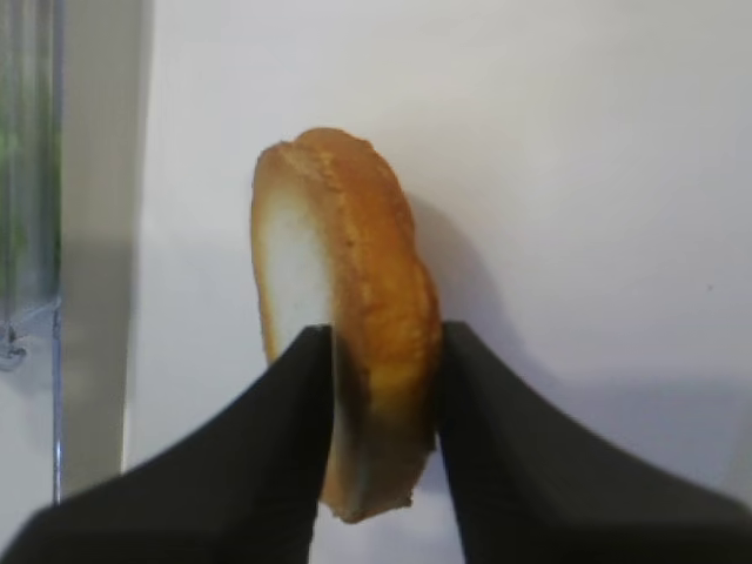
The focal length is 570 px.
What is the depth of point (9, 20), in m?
0.17
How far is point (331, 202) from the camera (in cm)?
11.5
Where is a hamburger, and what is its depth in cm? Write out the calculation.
Location: (344, 317)
Opposite edges: (295, 138), (405, 506)
Size in the image = √((405 - 295)² + (506 - 138)²) = 384 px
Real size ≈ 8.5 cm
Depth = focal length × real size / size in the image = 570 × 8.5 / 384 = 12.6 cm
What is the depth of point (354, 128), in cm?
17.5
